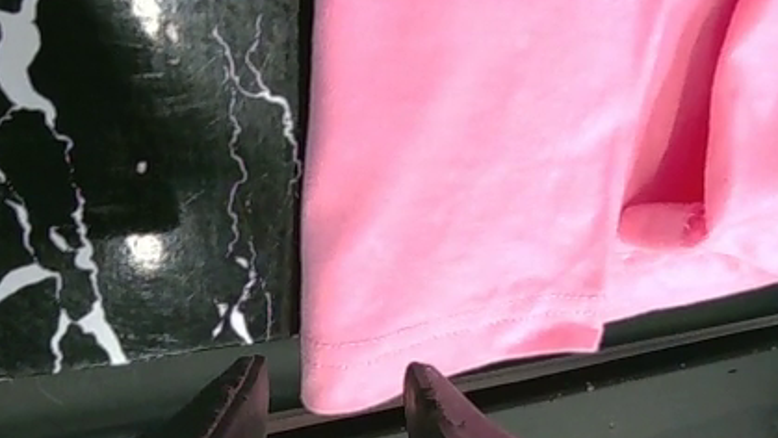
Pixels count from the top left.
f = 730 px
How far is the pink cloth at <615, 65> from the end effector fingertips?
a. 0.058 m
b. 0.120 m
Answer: b.
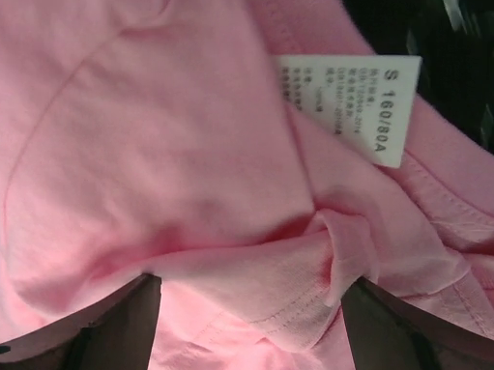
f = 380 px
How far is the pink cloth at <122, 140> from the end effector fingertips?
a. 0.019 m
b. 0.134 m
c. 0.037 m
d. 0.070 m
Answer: d.
